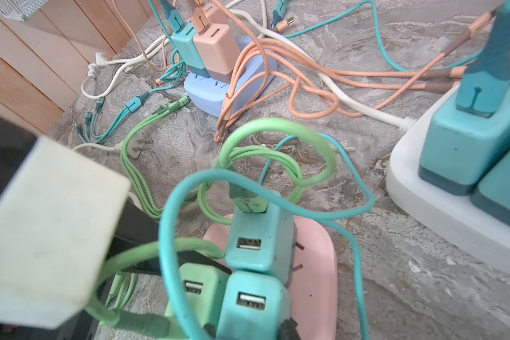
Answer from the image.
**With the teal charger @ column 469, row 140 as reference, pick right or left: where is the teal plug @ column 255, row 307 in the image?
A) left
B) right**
A) left

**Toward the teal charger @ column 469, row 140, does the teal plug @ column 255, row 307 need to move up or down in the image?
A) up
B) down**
A) up

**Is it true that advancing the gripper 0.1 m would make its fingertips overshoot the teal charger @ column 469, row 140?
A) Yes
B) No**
A) Yes

